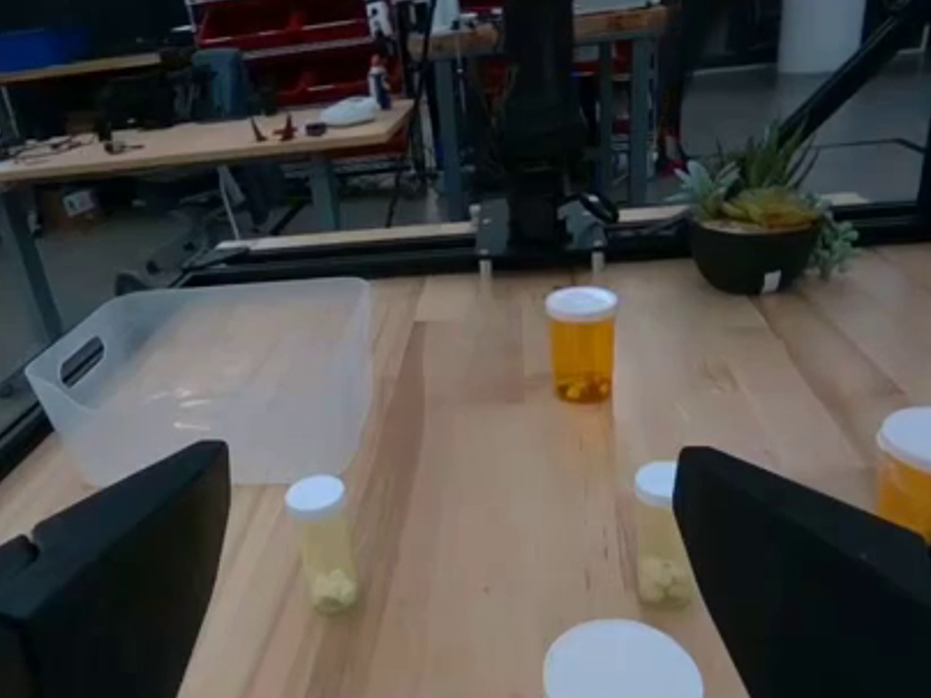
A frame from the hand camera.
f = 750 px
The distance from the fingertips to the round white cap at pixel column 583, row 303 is thirty-eight centimetres.
